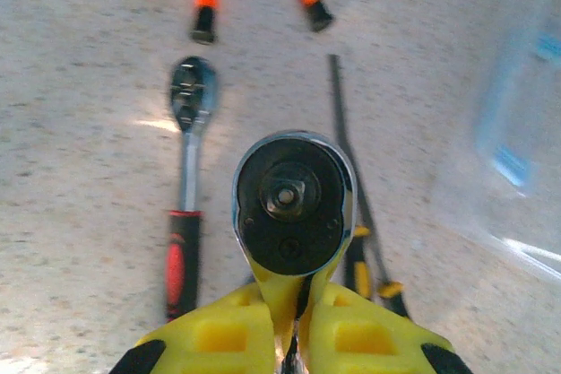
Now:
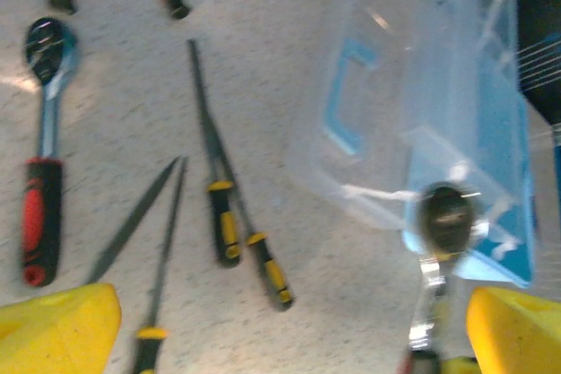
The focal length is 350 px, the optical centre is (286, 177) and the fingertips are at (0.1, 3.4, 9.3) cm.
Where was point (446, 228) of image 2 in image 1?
out of view
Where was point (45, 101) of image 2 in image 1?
[187, 149]
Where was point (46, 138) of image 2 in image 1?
[187, 189]
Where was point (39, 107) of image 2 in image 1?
[181, 152]
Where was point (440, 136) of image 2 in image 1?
out of view
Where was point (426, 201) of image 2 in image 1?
out of view
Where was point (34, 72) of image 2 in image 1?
[177, 117]
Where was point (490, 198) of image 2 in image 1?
out of view
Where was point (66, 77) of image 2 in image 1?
[205, 119]
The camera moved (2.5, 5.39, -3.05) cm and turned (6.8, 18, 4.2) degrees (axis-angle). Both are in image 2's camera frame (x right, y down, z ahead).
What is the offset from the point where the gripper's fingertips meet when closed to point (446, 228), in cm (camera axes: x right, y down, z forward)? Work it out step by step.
Match in image 1: out of view, so can't triangulate
Depth ≈ 14.4 cm
Right of the camera = (x - centre x) * depth / focal length = (446 - 286) * 14.4 / 350 = 6.6 cm
Down from the camera = (y - centre y) * depth / focal length = (228 - 177) * 14.4 / 350 = 2.1 cm
Offset = (right, down, depth) - fingertips = (6.6, 2.1, 14.4) - (0.1, 3.4, 9.3) = (6.5, -1.3, 5.1) cm
Between the fingers? no
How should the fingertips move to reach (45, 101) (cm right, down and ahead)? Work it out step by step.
Match in image 1: (187, 149)
Lens distortion: small
With the camera's turn undone = (187, 149) rotated by (-6.8, -18, -4.2) degrees = (51, 203)
Disparity in y = 203 - 101 = 102 px
Pixels from centre = 203 - 177 = 26 px
Depth = (focal length * move down - pixels from centre * move ahead) / disparity = (350 * 5.39 - 26 * (-3.05)) / 102 = (1886.5 - (-79.3)) / 102 = 1965.8 / 102 = 19.3 cm
Right of the camera ≈ -13.5 cm
Down from the camera ≈ -4.2 cm
Offset = (right, down, depth) - fingertips = (-13.5, -4.2, 19.3) - (0.1, 3.4, 9.3) = (-13.6, -7.6, 10.0) cm
Between the fingers? no
